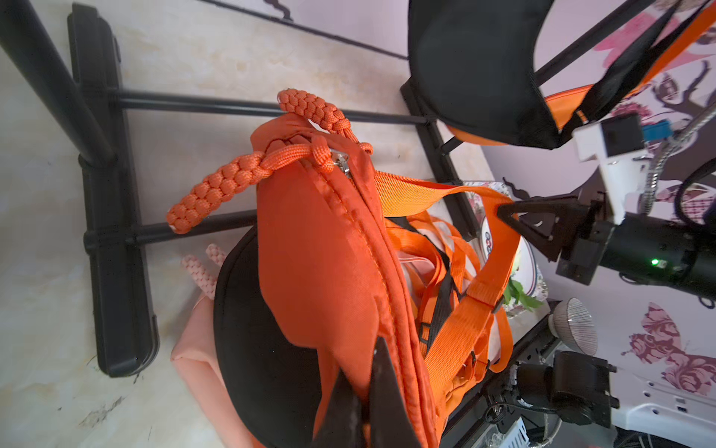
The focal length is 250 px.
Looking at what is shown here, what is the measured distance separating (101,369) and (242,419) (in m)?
0.14

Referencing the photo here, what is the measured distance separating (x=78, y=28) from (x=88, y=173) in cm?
16.6

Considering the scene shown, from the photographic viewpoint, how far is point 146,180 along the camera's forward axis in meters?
0.29

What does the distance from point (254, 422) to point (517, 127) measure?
17.44 inches

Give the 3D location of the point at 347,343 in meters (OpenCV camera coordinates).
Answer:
(-0.004, 0.035, 0.073)

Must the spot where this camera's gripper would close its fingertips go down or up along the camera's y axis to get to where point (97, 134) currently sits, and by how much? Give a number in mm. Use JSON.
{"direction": "up", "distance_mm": 116}

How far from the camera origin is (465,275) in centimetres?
50.0

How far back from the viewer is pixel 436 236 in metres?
0.49

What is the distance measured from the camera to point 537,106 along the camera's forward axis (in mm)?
344

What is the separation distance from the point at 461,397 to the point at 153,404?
390 mm

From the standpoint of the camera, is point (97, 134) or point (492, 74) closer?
point (97, 134)

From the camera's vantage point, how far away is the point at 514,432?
432 mm

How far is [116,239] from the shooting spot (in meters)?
0.24

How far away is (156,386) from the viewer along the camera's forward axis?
9.63 inches

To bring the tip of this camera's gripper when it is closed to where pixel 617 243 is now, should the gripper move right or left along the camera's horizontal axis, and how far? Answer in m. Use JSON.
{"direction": "right", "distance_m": 0.246}

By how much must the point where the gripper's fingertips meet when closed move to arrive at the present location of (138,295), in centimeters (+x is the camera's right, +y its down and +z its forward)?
(-21.1, 2.1, 14.2)

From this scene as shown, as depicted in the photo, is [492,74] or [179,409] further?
[492,74]

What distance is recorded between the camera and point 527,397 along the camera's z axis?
1.470 feet

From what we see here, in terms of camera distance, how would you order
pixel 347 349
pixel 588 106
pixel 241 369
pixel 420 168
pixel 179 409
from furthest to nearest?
pixel 420 168
pixel 588 106
pixel 179 409
pixel 241 369
pixel 347 349

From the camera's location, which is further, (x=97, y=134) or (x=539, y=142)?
(x=539, y=142)

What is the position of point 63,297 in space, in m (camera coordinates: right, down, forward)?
(-0.277, 0.072, 0.233)

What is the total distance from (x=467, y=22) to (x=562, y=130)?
7.33 inches

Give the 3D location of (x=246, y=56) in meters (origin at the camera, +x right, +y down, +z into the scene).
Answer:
(-0.194, -0.252, 0.426)

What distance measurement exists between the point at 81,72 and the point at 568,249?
0.55 meters

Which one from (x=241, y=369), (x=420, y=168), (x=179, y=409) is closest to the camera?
(x=241, y=369)

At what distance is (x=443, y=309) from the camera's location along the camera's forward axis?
0.39 metres

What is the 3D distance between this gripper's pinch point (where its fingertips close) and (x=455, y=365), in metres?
0.20
